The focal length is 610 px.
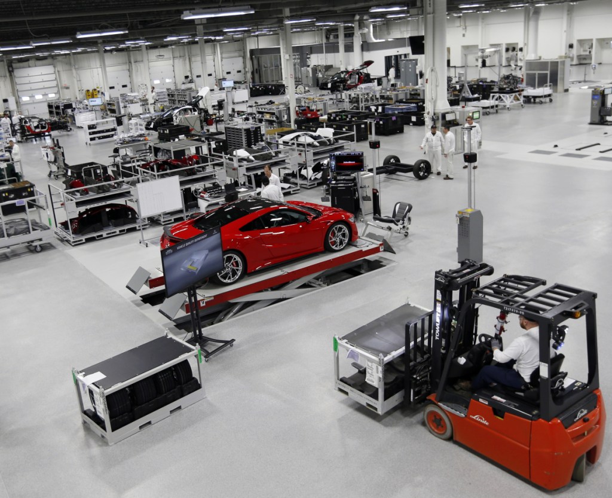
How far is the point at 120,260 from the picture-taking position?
13.0 m

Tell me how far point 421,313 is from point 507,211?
7751 millimetres

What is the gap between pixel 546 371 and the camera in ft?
16.9

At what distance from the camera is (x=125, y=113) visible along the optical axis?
38031mm

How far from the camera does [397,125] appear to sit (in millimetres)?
27016

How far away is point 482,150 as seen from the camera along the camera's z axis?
21906 mm

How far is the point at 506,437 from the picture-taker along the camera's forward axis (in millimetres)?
5590

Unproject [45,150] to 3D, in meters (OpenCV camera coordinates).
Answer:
(-9.94, -3.74, 23.12)

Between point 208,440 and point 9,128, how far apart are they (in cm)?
3278

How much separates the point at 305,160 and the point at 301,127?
10822mm

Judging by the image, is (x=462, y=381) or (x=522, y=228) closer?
(x=462, y=381)

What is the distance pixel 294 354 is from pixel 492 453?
10.8ft

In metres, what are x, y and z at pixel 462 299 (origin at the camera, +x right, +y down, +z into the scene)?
(1.68, 0.54, 6.46)

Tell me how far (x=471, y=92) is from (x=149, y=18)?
59.3 ft

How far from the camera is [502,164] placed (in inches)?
771

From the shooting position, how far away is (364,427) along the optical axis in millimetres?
6719

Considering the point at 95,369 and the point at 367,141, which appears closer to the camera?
the point at 95,369

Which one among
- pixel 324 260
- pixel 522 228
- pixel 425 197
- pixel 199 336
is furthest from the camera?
pixel 425 197

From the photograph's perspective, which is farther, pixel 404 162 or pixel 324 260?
pixel 404 162

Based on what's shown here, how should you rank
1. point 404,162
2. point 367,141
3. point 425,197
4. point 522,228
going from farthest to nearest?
point 367,141 → point 404,162 → point 425,197 → point 522,228

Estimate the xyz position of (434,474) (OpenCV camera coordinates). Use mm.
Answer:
(1251, 2193, 5879)

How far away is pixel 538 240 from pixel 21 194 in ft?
42.8

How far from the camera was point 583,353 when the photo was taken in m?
7.92
